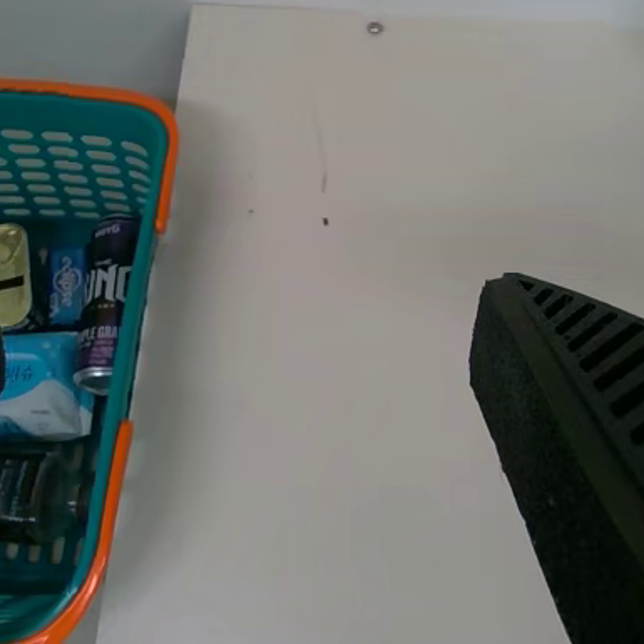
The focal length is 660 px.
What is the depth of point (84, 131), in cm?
52.9
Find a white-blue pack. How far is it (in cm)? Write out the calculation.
Location: (42, 405)
Opposite edges: (34, 438), (37, 335)
Span in the image = √((37 - 34)² + (438 - 335)²) = 103 px
True span ≈ 8.6 cm
Depth = focal length × true span / span in the image = 660 × 8.6 / 103 = 55.1 cm
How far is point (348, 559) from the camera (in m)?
0.398
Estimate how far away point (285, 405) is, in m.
0.440
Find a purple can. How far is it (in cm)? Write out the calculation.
Location: (109, 253)
Opposite edges: (85, 386), (117, 215)
Span in the image = √((117 - 85)² + (386 - 215)²) = 174 px
True span ≈ 15.6 cm
Depth = focal length × true span / span in the image = 660 × 15.6 / 174 = 59.2 cm
